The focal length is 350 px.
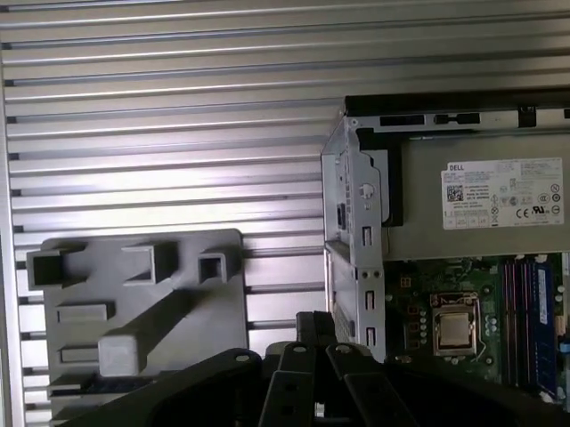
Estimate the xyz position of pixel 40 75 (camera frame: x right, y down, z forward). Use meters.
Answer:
(-0.266, -0.154, 0.378)

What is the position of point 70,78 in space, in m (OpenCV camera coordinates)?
(-0.233, -0.150, 0.377)

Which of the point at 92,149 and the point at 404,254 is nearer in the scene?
the point at 404,254

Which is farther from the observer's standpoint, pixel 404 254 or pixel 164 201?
pixel 164 201

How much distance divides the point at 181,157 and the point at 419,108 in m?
0.25

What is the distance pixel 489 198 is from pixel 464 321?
0.19 meters

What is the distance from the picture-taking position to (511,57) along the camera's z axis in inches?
14.39

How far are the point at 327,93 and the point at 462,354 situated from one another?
0.31 m

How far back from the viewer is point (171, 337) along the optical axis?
1.233ft

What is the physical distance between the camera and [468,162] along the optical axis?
8.69 inches

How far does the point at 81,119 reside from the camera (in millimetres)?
378

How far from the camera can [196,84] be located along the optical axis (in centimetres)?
37.3

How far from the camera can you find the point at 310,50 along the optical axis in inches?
14.53

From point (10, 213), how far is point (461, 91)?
0.51m

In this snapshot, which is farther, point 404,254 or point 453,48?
point 453,48

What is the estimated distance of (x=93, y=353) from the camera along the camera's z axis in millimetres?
369

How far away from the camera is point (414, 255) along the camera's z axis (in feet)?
0.73

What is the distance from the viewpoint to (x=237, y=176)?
0.38m

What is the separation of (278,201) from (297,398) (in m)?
0.30

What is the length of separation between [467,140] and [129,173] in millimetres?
324

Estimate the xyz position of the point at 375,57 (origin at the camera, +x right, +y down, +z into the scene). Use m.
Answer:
(0.094, -0.168, 0.368)
